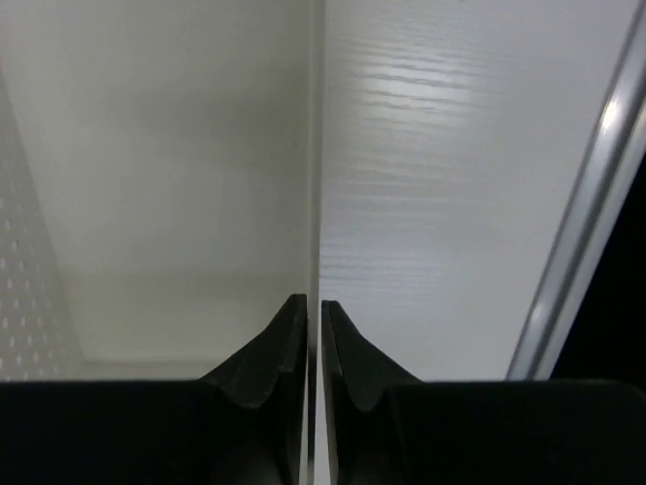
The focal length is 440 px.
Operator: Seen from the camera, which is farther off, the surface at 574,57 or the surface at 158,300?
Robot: The surface at 158,300.
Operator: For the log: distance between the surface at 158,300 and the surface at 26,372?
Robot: About 5.8 cm.
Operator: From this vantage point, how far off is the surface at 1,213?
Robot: About 15.8 cm.
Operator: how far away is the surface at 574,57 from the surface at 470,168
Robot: About 5.6 cm.
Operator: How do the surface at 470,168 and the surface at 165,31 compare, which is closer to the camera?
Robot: The surface at 165,31.
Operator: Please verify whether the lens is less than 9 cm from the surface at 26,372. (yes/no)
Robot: No.
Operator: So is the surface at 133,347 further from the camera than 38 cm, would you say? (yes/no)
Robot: No.
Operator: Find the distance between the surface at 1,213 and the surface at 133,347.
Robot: About 8.9 cm.
